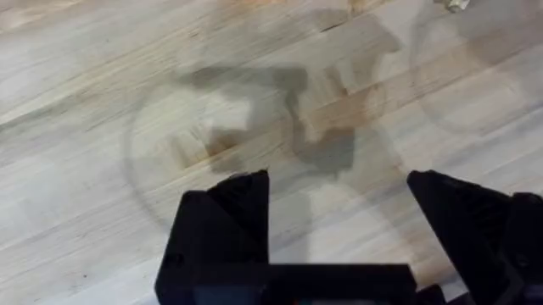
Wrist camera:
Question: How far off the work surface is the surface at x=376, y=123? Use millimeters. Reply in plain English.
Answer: It's 0 millimetres up.

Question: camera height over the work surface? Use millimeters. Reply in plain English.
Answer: The camera is at 408 millimetres.

